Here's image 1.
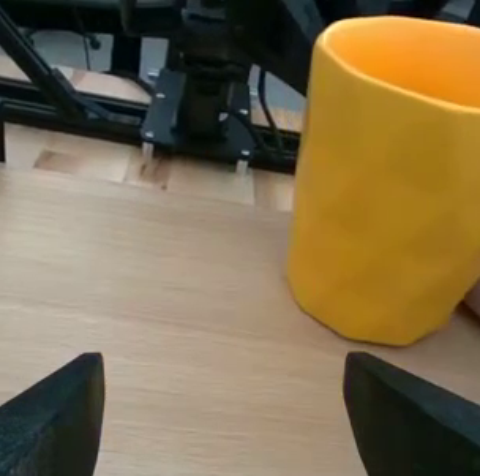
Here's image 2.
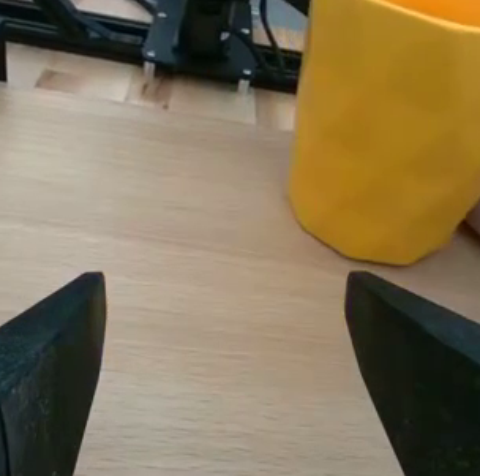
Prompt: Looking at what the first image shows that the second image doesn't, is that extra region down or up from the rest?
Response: Up

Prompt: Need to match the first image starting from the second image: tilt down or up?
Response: Up

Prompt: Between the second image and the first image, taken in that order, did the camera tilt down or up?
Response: Up

